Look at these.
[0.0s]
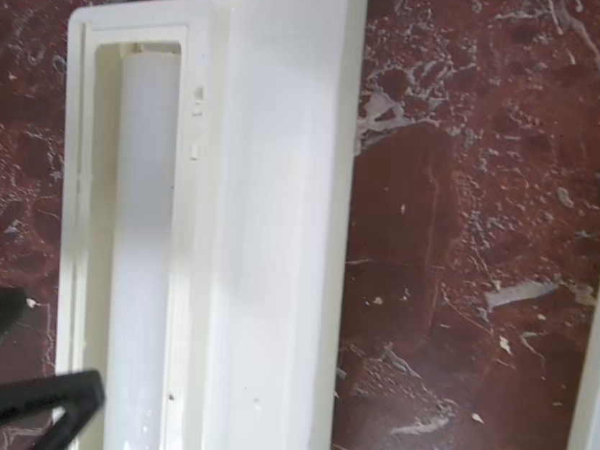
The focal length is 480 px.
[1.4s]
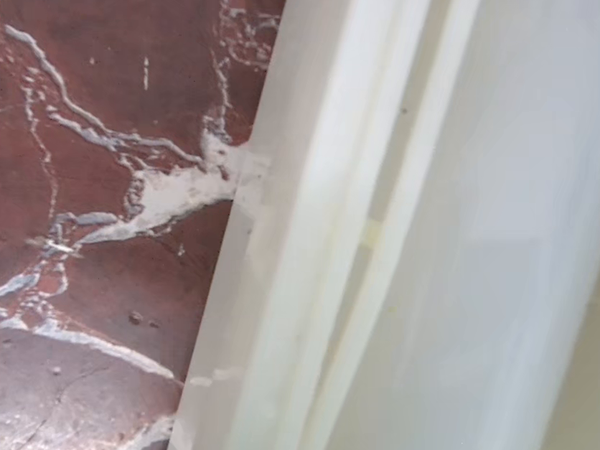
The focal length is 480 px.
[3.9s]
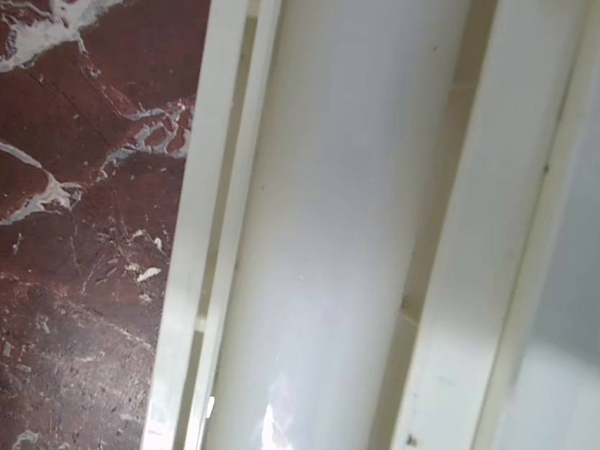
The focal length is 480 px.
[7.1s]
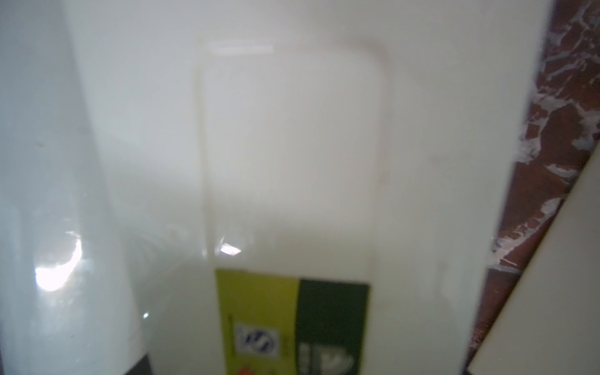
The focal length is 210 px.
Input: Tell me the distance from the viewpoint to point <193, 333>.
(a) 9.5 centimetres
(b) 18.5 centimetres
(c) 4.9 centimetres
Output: a
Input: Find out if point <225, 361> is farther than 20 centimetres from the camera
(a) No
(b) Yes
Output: a
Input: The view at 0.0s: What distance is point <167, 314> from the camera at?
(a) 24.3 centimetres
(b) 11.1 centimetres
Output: a
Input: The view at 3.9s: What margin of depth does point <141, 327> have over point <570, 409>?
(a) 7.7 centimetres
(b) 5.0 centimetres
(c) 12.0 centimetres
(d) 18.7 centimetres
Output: a
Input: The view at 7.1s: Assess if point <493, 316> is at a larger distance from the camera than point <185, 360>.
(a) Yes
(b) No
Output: a
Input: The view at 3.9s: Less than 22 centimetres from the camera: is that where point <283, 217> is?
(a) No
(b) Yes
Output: b
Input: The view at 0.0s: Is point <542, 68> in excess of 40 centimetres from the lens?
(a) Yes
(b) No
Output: b
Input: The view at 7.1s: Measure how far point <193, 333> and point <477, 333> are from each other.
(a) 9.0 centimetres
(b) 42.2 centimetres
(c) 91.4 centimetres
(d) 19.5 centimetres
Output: d
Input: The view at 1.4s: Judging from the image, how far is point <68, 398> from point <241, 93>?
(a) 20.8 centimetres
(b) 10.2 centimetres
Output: b
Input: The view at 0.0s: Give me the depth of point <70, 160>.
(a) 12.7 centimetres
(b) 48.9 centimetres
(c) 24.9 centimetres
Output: c
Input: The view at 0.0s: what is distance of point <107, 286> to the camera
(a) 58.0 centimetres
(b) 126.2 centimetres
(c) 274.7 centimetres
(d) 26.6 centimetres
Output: d
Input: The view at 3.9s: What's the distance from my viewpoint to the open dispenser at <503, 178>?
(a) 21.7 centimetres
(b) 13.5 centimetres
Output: b
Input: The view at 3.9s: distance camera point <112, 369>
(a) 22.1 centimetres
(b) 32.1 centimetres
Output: a
